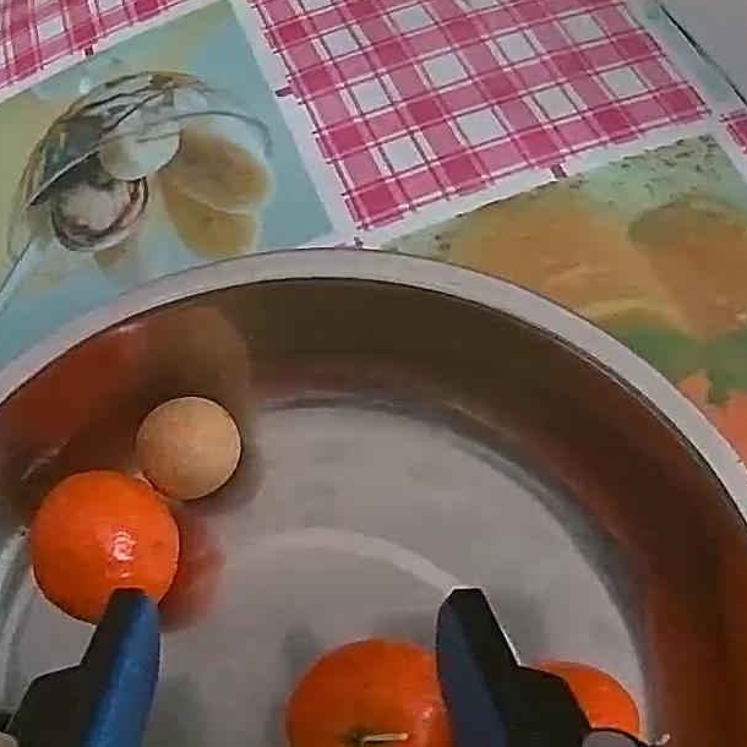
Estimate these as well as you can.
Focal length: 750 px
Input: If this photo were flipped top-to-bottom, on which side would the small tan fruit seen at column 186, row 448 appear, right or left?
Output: left
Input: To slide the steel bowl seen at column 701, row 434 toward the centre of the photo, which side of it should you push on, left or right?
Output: right
